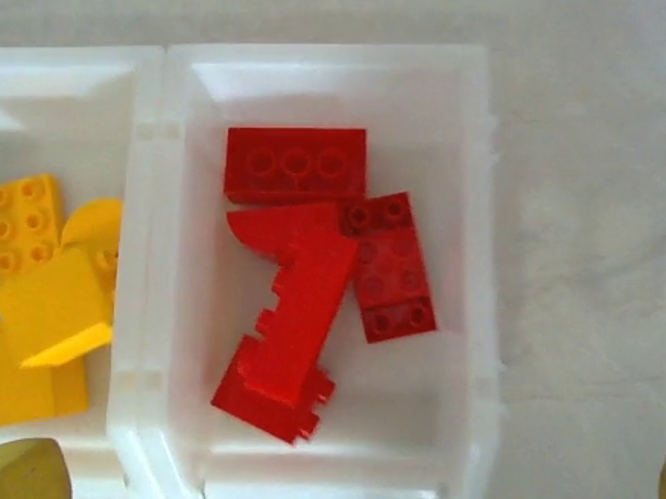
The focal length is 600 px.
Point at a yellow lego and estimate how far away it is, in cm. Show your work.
Location: (52, 309)
Edges: (4, 333), (107, 287)
Size in pixels = √((107 − 4)² + (333 − 287)²) = 113 px
Real size ≈ 4.0 cm
Distance = focal length × real size ÷ size in pixels = 600 × 4.0 ÷ 113 = 21.2 cm
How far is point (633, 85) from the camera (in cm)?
29.7
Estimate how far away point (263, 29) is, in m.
0.31
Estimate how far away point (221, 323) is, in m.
0.27
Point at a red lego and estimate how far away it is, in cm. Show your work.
Location: (275, 165)
Edges: (227, 166), (365, 166)
Size in pixels = 365 − 227 = 138 px
Real size ≈ 6.2 cm
Distance = focal length × real size ÷ size in pixels = 600 × 6.2 ÷ 138 = 27.0 cm
